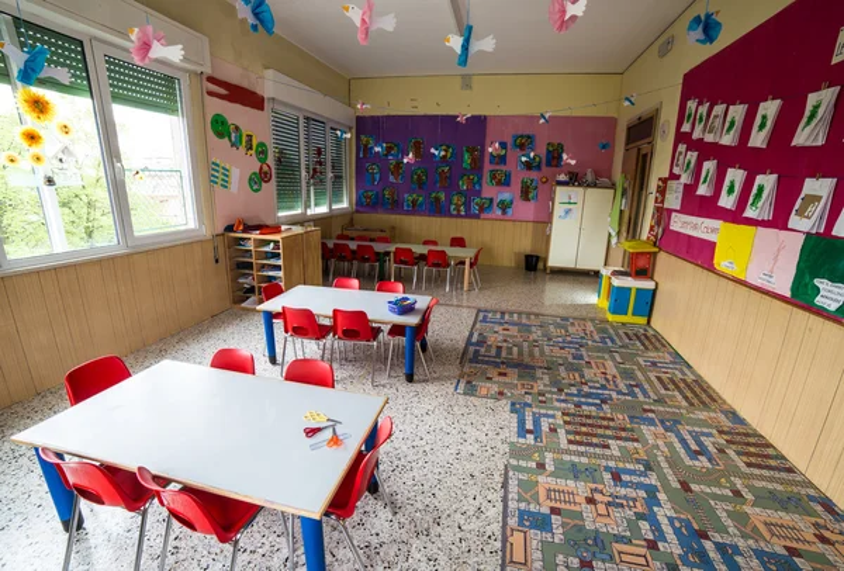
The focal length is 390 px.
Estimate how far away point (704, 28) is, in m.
2.864
